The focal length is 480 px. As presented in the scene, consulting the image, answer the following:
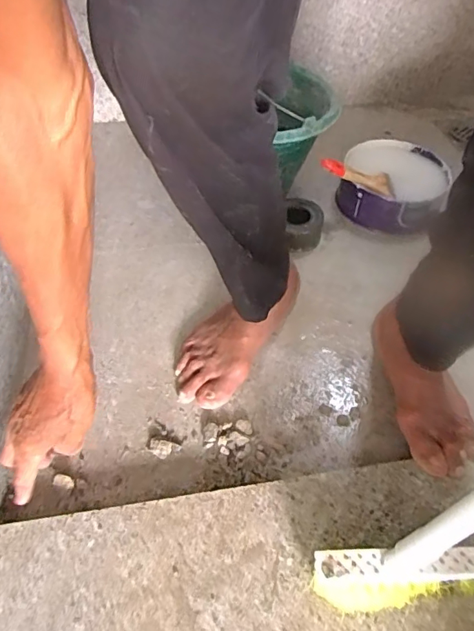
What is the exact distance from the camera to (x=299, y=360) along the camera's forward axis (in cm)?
63.0

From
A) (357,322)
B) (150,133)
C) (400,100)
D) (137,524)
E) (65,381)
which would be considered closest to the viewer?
(150,133)

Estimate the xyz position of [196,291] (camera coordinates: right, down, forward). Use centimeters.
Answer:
(-6.0, -3.5, 70.8)

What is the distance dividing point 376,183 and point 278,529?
0.547 m

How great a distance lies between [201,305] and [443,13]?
79.3 cm

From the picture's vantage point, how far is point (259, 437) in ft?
1.824

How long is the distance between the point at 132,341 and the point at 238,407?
0.173 metres

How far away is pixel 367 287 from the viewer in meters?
0.717

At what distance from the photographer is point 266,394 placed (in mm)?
593

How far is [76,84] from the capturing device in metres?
0.273

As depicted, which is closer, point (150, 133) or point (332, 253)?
point (150, 133)

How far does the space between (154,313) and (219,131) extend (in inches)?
14.49

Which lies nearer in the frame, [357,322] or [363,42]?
[357,322]

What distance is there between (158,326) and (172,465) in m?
0.203

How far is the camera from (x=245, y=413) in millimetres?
580

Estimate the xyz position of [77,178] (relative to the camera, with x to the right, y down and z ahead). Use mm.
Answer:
(-106, -92, 318)

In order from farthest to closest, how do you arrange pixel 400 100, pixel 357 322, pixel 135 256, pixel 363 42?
1. pixel 400 100
2. pixel 363 42
3. pixel 135 256
4. pixel 357 322

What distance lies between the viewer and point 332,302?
707 millimetres

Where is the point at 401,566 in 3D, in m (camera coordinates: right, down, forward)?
(0.127, 0.194, 0.368)

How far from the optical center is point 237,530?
18.49 inches

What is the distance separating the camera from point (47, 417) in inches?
16.72

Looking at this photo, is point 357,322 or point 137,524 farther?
point 357,322

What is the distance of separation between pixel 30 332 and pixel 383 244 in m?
0.549
